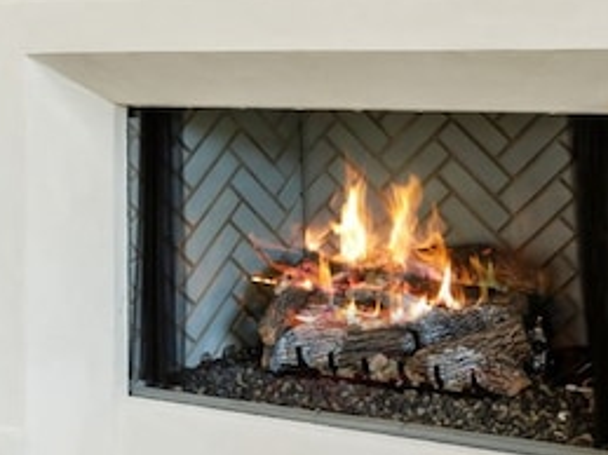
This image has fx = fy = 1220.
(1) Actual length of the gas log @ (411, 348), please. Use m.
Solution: Approximately 0.556 metres
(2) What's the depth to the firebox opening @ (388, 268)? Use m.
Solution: Approximately 2.732 metres
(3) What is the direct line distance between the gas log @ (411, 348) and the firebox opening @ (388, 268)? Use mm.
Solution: Approximately 213 millimetres
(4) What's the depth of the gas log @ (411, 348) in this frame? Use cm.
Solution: Approximately 258.3 centimetres
